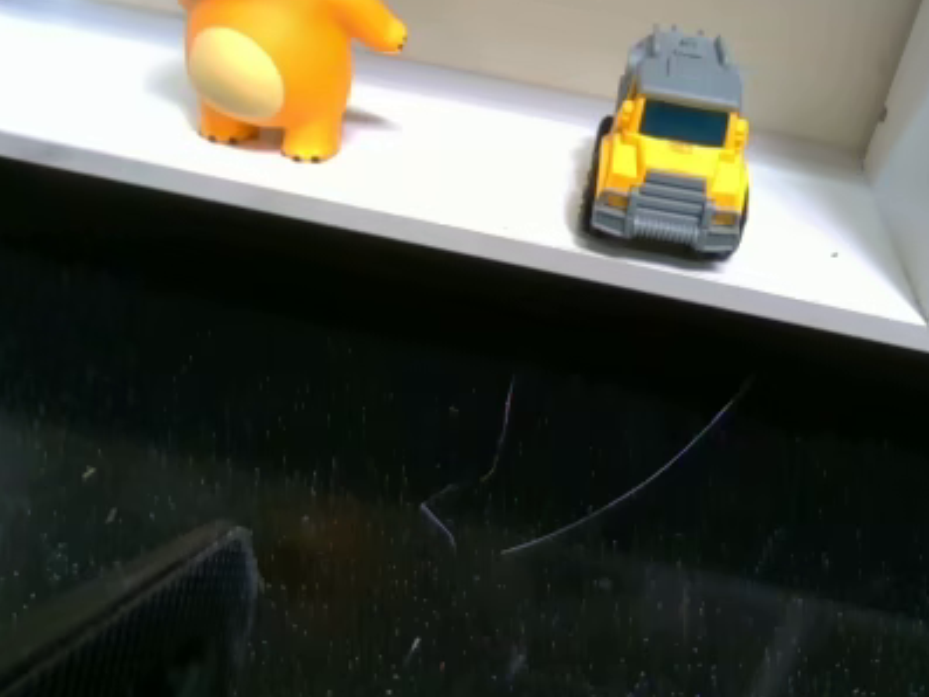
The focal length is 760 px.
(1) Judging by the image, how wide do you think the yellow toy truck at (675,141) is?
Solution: 0.055 meters.
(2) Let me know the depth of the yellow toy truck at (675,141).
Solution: 0.283 meters.
